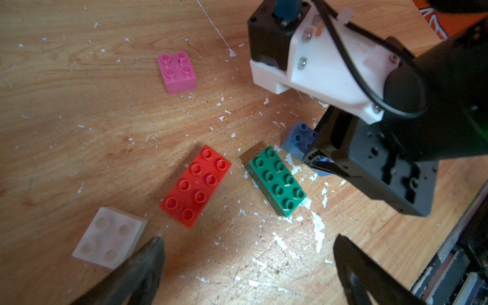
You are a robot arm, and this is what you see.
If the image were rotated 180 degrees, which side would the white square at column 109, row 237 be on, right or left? Right.
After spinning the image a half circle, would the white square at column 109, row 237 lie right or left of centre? Right.
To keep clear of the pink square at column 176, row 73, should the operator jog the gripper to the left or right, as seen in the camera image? Right.
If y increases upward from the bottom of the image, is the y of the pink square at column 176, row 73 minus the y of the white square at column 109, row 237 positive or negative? Positive.
